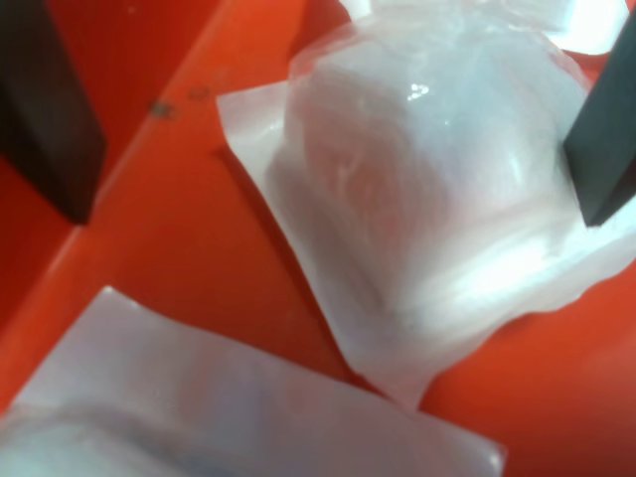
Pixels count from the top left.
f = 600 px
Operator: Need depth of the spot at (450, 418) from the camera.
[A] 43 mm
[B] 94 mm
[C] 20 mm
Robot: [B]
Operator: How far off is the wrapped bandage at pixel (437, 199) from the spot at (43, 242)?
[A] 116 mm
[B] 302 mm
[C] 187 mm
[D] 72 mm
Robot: [D]
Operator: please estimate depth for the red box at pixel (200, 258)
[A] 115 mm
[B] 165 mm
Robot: [A]
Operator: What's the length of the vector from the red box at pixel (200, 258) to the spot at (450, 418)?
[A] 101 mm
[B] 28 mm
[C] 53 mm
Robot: [C]
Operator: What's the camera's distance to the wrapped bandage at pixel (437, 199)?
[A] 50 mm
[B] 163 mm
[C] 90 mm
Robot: [C]
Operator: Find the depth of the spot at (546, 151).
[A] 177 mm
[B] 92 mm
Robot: [B]
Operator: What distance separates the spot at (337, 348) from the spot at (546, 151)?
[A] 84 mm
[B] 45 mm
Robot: [B]
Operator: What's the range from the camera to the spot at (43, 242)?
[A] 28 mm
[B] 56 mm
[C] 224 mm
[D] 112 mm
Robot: [D]
